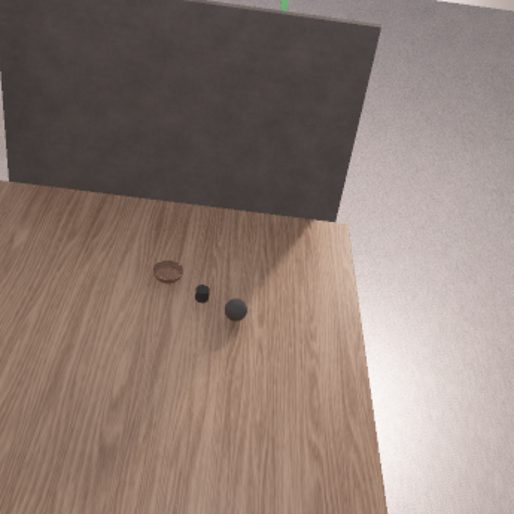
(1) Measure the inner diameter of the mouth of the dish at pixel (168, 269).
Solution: around 51 mm
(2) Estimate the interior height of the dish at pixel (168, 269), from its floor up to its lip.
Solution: around 12 mm
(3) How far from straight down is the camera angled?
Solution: around 53 degrees
